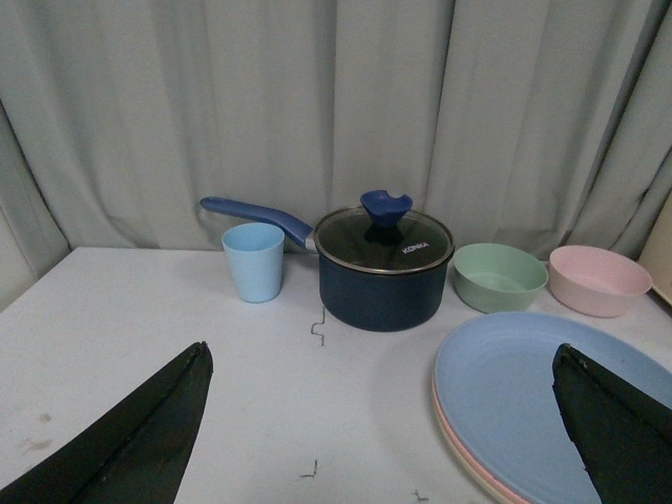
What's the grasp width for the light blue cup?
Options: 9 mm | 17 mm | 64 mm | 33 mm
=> 64 mm
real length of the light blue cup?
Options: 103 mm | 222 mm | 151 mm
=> 103 mm
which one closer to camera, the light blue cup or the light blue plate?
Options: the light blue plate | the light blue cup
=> the light blue plate
